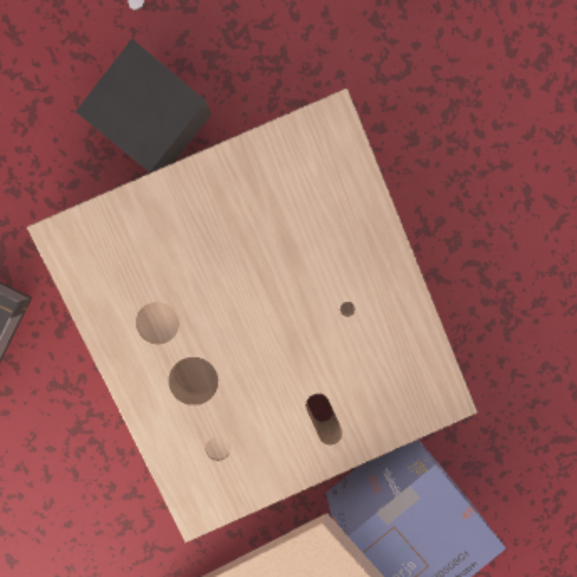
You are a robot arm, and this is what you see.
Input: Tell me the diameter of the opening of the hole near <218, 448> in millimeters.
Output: 14 millimetres
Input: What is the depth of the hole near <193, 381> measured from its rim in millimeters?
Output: 28 millimetres
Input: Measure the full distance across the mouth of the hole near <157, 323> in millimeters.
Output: 22 millimetres
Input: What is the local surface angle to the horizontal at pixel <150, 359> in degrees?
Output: 0 degrees
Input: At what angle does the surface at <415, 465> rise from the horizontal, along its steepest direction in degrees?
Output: 90 degrees
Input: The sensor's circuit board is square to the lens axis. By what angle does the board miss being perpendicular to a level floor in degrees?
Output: 85 degrees
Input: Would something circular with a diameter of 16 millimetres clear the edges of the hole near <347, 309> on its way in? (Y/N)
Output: N
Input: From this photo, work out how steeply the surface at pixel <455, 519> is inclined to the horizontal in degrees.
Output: 0 degrees
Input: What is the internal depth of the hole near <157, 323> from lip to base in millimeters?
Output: 8 millimetres
